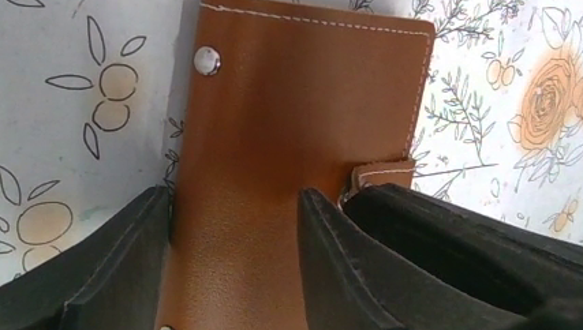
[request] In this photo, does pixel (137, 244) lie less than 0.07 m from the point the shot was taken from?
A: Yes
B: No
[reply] B
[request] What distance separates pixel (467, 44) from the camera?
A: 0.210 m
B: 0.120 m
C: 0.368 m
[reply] A
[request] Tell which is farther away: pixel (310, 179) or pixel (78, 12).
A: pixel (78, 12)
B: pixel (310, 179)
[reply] B
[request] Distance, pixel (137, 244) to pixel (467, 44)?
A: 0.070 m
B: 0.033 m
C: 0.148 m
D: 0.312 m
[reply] C
